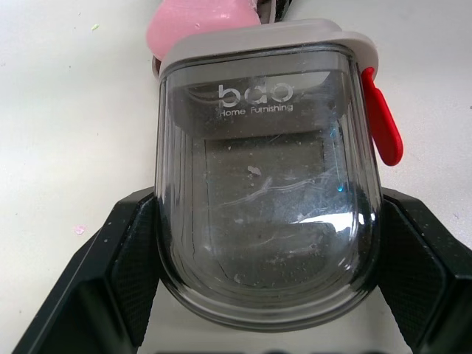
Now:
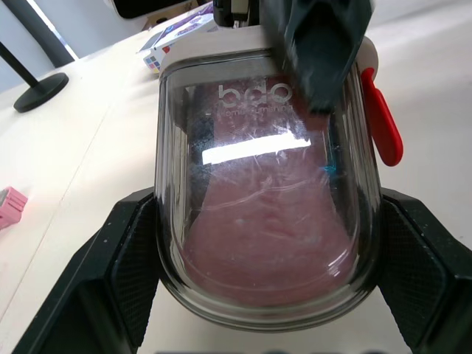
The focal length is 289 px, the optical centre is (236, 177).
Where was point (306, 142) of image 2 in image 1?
moved
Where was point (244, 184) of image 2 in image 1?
moved
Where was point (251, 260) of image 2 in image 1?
moved
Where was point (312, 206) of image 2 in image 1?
moved
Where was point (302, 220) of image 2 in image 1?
moved
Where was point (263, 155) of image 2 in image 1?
moved
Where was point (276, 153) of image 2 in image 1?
moved
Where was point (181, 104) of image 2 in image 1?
moved
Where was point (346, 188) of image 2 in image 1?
moved
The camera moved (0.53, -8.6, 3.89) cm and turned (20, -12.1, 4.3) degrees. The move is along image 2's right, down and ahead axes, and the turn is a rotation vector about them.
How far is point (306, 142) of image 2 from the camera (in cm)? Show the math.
In image 1: it moved, so can't triangulate
Depth ≈ 8.1 cm
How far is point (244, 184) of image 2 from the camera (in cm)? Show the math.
In image 1: it moved, so can't triangulate
Depth ≈ 8.0 cm
